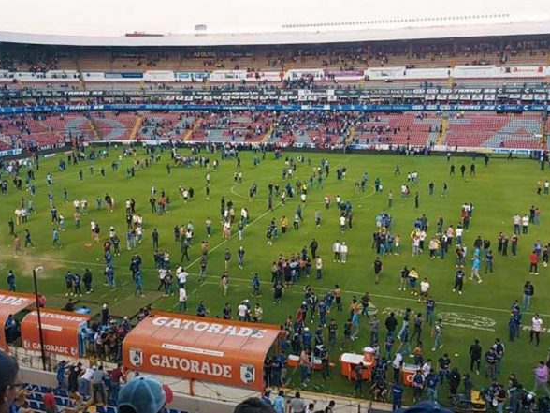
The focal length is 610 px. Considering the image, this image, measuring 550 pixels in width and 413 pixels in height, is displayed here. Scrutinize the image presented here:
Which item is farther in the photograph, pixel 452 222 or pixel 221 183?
pixel 221 183

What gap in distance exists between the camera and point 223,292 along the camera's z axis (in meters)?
24.6

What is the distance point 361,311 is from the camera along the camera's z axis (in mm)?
22415

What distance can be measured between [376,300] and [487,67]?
59.5 meters

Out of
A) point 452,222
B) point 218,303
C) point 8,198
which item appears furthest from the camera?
point 8,198

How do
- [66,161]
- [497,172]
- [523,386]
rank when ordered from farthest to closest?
1. [66,161]
2. [497,172]
3. [523,386]

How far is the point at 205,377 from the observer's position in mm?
16509

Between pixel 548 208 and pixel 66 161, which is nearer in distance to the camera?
pixel 548 208

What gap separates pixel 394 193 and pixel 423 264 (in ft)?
48.7

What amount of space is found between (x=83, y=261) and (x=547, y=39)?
225ft

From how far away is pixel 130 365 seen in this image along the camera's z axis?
1721 cm

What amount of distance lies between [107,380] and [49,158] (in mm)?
49407

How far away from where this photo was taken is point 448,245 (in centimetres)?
2886

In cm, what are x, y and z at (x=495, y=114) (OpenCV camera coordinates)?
(2438, -1016, 6835)

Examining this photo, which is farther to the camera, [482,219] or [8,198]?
[8,198]

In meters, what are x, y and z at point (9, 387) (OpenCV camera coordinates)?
(-1.40, 0.96, 3.15)

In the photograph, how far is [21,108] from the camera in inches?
2835

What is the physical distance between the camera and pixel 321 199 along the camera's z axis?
132 ft

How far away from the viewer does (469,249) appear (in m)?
29.2

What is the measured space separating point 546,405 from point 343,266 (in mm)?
12961

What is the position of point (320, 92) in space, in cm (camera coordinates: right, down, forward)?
(566, -1428, 7614)

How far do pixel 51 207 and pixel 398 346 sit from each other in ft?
87.5

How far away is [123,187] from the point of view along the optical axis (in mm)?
45315
